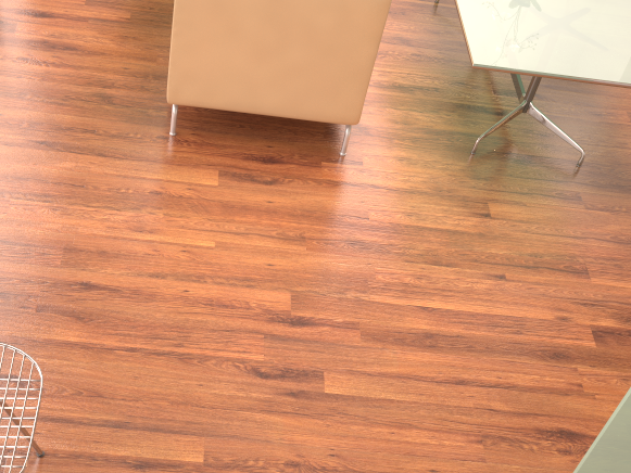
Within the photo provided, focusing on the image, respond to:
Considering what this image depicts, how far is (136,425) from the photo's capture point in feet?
10.2

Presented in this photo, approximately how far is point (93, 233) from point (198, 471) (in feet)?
3.95

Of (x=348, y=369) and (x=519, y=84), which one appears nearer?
(x=348, y=369)

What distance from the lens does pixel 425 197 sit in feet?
14.4

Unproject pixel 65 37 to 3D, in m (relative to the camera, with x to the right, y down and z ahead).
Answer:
(-1.24, -0.98, 4.86)

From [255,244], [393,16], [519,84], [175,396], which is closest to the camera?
[175,396]

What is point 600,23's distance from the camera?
466cm

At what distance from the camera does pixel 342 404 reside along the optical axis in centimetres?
337

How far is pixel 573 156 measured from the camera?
191 inches

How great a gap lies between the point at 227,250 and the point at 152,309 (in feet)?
1.54

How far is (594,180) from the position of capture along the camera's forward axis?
472cm

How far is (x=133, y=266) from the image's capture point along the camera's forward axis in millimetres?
3706

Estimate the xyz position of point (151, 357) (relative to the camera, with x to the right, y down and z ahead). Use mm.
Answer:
(-584, 427, 3368)

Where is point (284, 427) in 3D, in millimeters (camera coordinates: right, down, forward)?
(-106, 653, 3238)

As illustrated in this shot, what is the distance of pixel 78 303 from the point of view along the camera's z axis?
3.50m

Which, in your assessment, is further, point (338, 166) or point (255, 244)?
point (338, 166)

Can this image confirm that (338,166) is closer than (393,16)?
Yes

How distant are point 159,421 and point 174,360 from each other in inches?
11.2

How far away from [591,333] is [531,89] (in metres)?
1.40

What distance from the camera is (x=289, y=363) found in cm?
347

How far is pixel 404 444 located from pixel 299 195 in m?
1.35

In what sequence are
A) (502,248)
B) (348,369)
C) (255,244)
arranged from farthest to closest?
(502,248), (255,244), (348,369)

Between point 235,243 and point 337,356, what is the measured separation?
692mm
